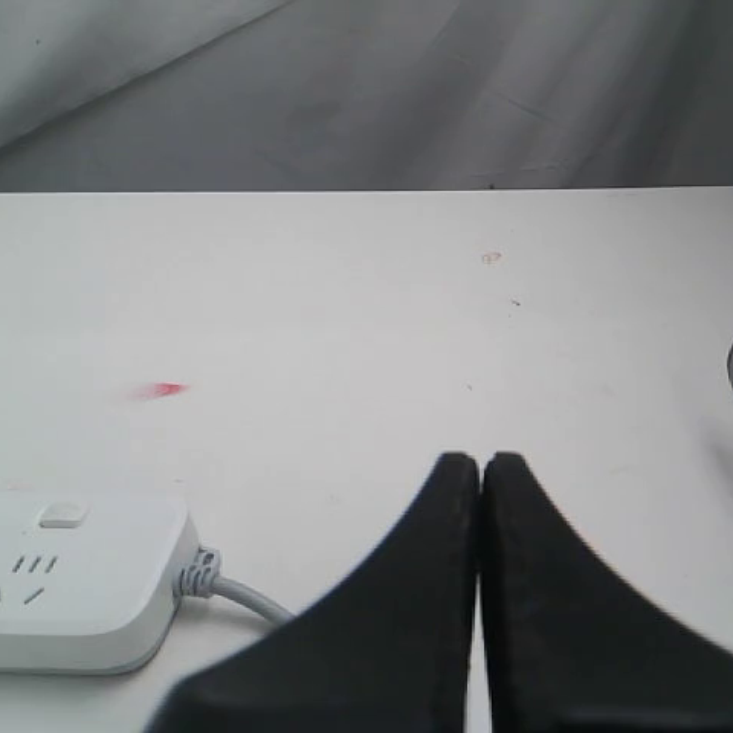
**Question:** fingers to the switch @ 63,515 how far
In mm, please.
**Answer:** 262

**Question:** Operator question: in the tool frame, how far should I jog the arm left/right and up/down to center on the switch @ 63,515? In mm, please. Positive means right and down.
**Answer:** -168, 105

